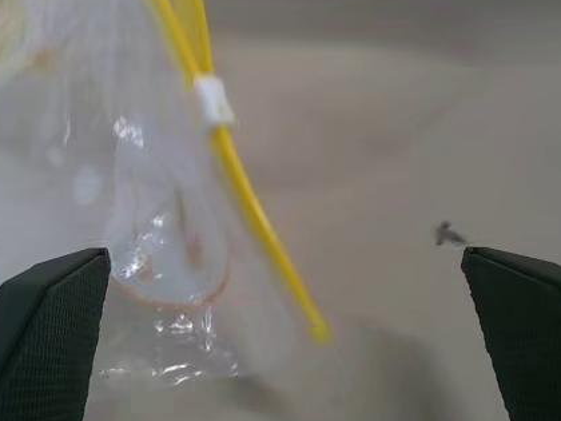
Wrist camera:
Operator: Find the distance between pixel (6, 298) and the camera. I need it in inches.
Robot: 2.8
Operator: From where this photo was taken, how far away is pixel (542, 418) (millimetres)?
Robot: 80
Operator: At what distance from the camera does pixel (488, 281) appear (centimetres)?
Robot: 9.8
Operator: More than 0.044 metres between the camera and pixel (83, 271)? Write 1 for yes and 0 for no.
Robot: 1
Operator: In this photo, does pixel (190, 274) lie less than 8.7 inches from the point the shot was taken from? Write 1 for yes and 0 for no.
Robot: 1
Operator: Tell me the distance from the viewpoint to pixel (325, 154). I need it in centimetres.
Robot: 15.6
